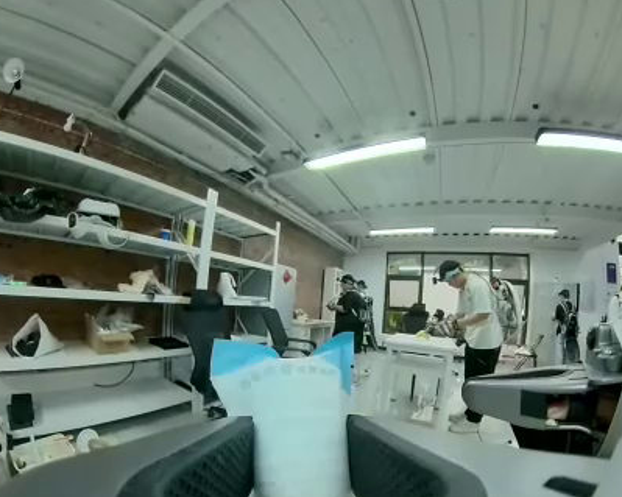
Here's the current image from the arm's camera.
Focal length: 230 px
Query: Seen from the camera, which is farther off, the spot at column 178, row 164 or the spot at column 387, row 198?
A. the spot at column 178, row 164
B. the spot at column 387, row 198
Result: B
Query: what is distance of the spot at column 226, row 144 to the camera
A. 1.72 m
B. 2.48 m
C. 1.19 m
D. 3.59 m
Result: B
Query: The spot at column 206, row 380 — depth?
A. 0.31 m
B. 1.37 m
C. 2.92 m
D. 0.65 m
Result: B
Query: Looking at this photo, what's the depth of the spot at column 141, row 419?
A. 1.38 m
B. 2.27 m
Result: A
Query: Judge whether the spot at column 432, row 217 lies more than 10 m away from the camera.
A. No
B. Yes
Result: A
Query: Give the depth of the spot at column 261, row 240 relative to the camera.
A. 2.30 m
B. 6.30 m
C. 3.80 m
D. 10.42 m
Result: C
